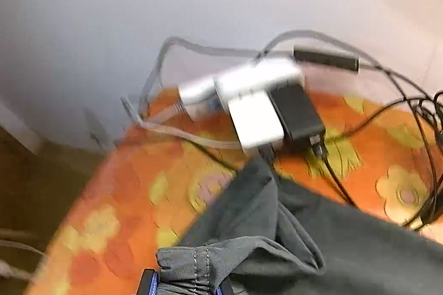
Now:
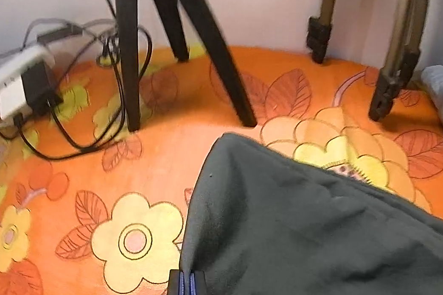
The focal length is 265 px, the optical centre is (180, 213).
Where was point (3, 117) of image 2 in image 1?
[248, 143]
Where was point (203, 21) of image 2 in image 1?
out of view
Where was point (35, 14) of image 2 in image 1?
[298, 18]
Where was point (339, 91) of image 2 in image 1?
out of view
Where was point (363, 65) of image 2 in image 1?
out of view
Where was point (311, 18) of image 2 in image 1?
out of view
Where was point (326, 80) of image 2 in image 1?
out of view
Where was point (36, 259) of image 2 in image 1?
out of view
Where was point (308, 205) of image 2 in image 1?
out of view
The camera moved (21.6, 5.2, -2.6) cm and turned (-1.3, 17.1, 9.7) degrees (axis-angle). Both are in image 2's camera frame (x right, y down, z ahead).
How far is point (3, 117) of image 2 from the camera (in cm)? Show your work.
In image 1: (248, 143)
Lens distortion: too large to triangulate
Depth ≈ 27.8 cm
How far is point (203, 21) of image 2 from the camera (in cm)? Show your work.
In image 1: out of view, so can't triangulate
Depth ≈ 13.6 cm
